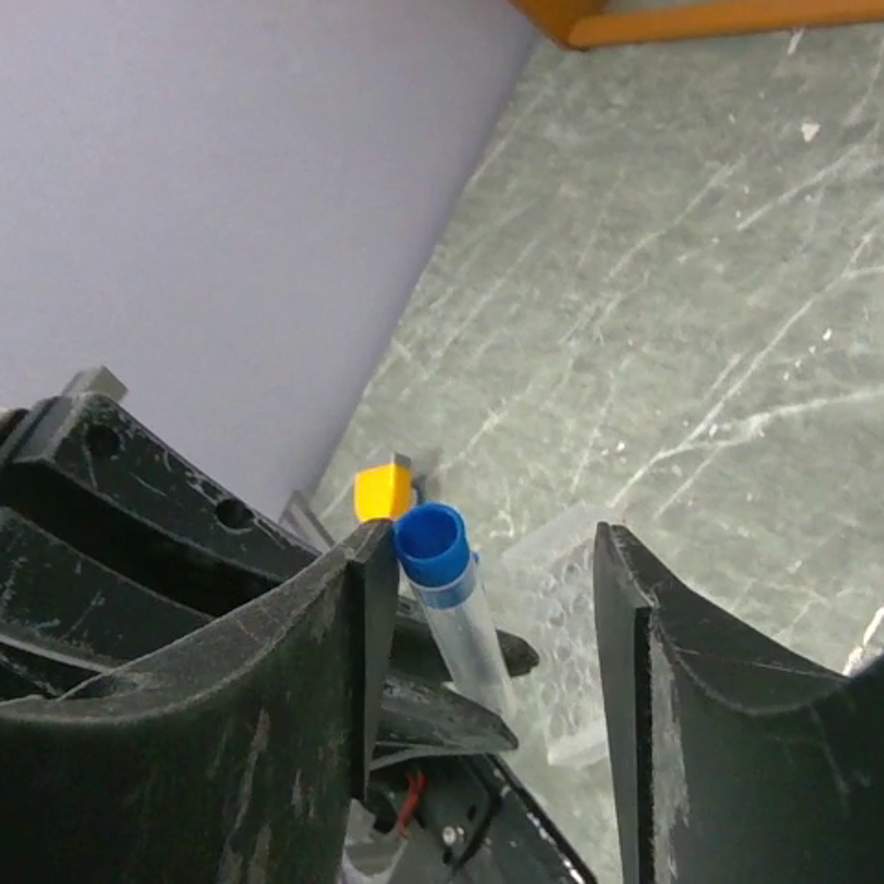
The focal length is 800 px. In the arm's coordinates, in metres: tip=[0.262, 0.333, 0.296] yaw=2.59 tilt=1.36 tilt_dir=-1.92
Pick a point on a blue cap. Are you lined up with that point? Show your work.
Blue cap: pixel (430, 529)
Where the gripper would land, going straight down: (497, 538)
Error right in the picture ~ -0.007 m
Error up in the picture ~ -0.001 m
Picture right, in the arm's axes = (cos(yaw), sin(yaw)) = (cos(2.59), sin(2.59)) = (-0.852, 0.524)
Picture up, in the arm's axes = (-sin(yaw), cos(yaw)) = (-0.524, -0.852)
Move = error right * picture right + error up * picture up = -0.007 * (-0.852, 0.524) + (-0.001) * (-0.524, -0.852) = (0.006, -0.003) m
Target = tip + move = (0.262, 0.333) + (0.006, -0.003) = (0.268, 0.330) m
Length of the move = sqrt(0.006**2 + (-0.003)**2) = 0.007 m
Lined up (within 0.02 m)? 0.007 < 0.02, so yes
